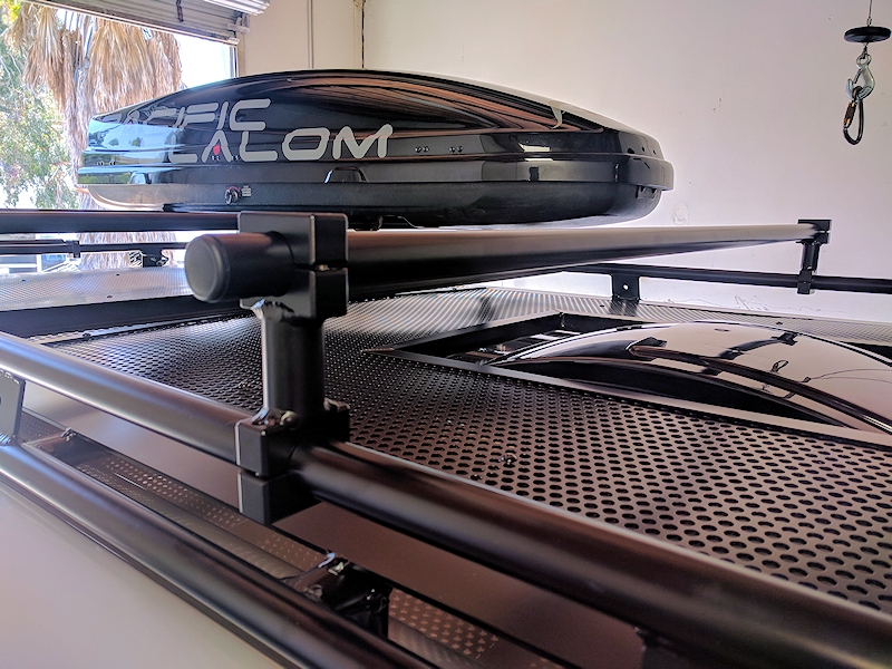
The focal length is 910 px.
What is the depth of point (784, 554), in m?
0.56
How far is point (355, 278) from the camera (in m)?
0.51
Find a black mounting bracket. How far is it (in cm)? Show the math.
Location: (290, 339)
Endpoints: (277, 212), (283, 515)
Size in the image = √((283 - 277)² + (515 - 212)²) = 303 px
Real size ≈ 17.0 cm
Distance from the camera = focal length × real size / size in the image = 910 × 17.0 / 303 = 51.1 cm
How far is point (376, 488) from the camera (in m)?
0.51
